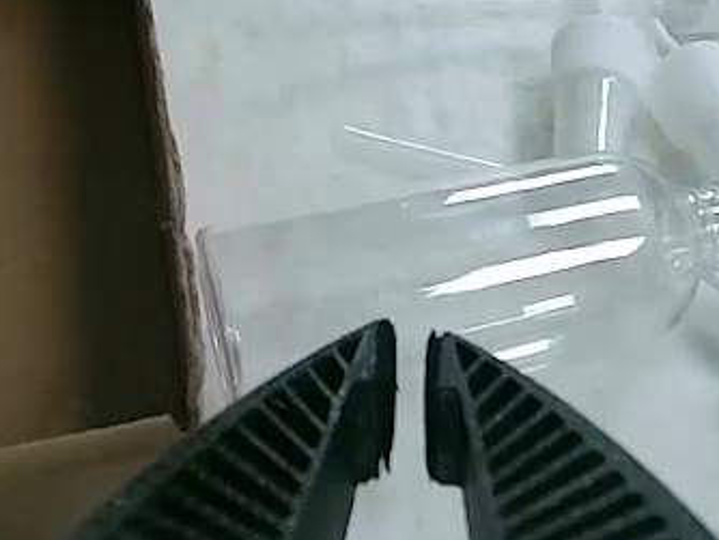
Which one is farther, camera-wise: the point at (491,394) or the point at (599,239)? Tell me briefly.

The point at (599,239), by depth.

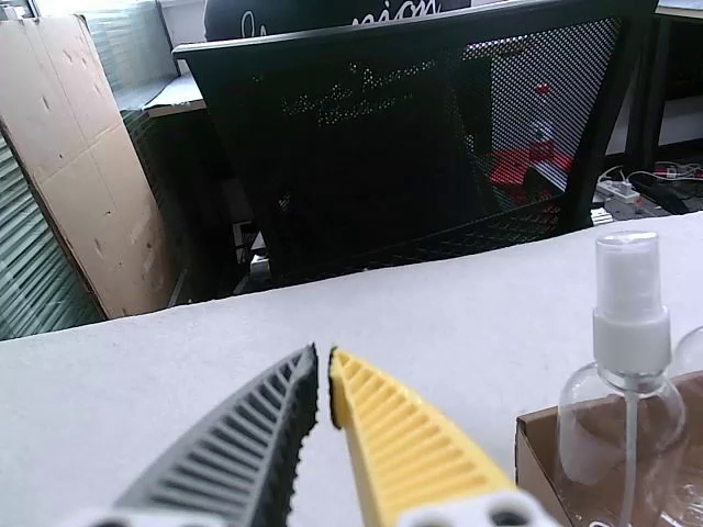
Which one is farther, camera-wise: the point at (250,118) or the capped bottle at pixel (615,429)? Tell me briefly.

The point at (250,118), by depth.

